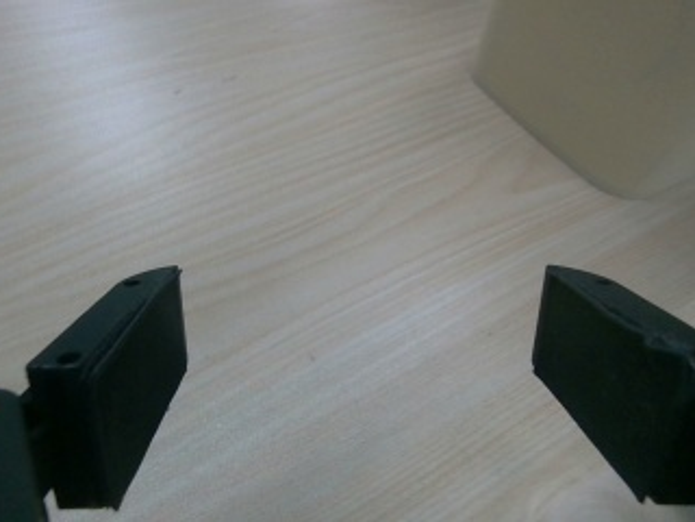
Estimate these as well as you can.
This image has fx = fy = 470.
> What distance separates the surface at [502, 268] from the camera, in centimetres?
Somewhere near 22.2 centimetres.
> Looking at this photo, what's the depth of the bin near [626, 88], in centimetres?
It's roughly 22.5 centimetres from the lens.
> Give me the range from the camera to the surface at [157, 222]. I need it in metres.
It's 0.215 metres away.
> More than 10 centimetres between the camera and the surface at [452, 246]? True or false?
true
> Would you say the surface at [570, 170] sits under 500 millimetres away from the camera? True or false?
true
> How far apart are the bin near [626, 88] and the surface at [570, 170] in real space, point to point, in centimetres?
5.3 centimetres or so.
